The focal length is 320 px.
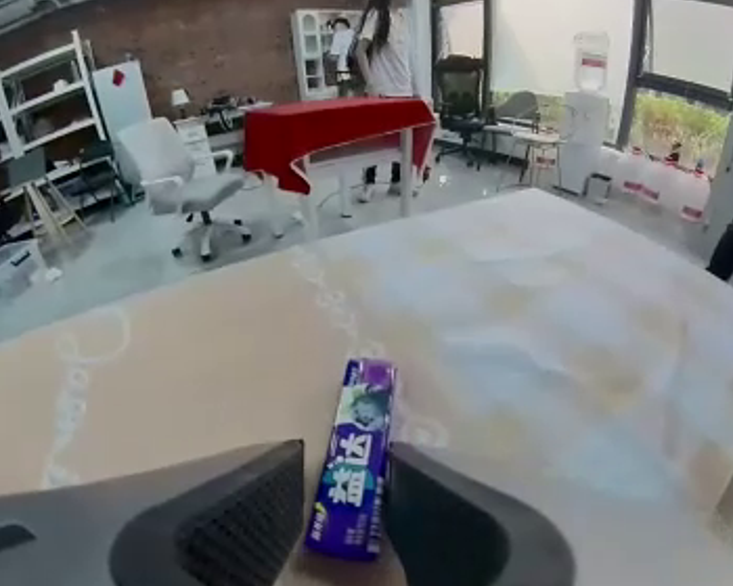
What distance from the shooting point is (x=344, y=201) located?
2232mm

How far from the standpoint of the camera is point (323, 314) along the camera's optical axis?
0.582ft

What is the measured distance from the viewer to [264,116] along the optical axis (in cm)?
121.1

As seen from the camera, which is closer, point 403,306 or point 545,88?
point 403,306

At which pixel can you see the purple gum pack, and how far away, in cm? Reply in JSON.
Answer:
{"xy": [359, 457], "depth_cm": 9.9}

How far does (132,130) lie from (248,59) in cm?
295.5

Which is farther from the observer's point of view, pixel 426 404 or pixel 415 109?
pixel 415 109

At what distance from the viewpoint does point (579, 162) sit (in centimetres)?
228.2

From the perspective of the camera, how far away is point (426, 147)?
1.350 meters

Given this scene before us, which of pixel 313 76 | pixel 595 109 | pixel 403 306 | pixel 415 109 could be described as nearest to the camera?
pixel 403 306

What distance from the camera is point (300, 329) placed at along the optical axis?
0.553 ft

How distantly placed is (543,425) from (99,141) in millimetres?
4272

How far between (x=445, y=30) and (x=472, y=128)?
1.811 m

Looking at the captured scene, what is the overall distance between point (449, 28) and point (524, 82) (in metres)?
1.361

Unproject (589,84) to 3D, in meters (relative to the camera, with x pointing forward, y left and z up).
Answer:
(1.964, -1.782, 1.638)

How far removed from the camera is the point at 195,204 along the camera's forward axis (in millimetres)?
1576

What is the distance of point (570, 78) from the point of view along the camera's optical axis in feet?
8.142

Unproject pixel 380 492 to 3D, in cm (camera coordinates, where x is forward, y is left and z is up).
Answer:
(9.2, -0.5, -6.4)

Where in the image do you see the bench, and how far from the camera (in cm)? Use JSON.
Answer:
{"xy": [156, 375], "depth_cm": 14.3}
